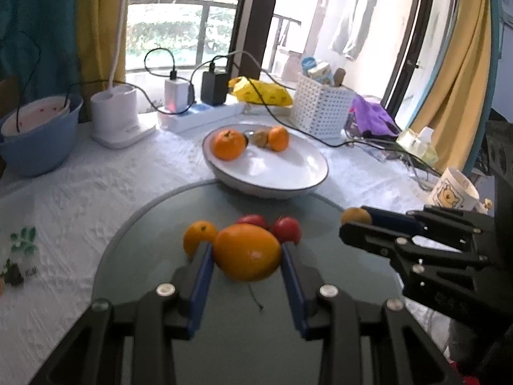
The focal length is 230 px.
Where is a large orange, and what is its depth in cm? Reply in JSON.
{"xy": [246, 251], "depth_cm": 10.7}
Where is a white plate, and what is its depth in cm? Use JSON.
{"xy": [262, 173], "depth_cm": 30.6}
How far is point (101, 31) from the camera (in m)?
0.232
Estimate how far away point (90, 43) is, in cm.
24.1
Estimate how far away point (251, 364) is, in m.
0.132
